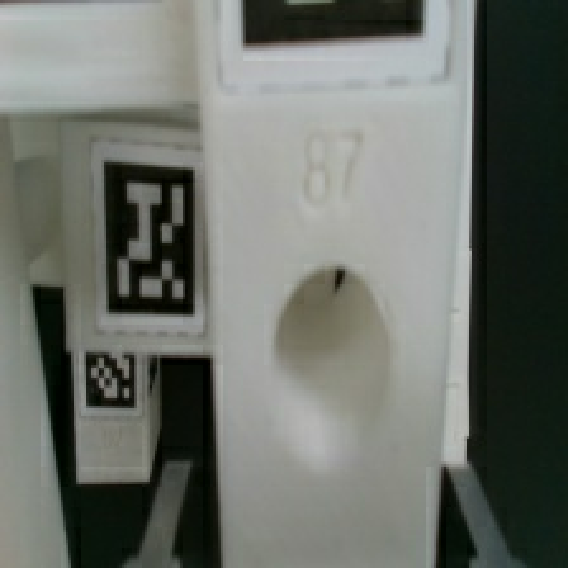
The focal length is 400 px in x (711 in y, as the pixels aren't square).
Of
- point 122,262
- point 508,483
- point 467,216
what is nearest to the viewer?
point 122,262

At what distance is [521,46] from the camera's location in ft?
0.631

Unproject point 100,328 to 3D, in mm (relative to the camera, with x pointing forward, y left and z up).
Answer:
(93, 43, -6)

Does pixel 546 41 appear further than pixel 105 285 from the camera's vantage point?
Yes

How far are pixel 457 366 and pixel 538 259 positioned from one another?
0.218 feet

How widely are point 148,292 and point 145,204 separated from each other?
0.038 ft

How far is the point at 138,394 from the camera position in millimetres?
168

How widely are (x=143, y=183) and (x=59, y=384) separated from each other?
0.136 m

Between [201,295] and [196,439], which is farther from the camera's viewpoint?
[196,439]

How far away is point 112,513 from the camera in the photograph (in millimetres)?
206

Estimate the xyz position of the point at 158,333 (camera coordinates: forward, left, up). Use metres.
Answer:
(0.095, 0.031, -0.007)

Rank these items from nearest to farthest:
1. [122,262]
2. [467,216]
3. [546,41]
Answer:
1. [122,262]
2. [467,216]
3. [546,41]

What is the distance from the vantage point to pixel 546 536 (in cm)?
23.2

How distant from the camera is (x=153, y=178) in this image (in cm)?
9.0

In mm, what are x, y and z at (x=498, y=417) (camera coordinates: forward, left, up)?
(218, -114, -42)

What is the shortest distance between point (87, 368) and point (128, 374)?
1.6 cm

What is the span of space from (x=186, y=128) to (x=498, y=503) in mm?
215

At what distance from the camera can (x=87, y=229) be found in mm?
91

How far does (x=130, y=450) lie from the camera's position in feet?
0.559

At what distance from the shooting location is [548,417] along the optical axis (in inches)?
8.72

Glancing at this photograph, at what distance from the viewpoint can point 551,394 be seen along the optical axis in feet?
0.721
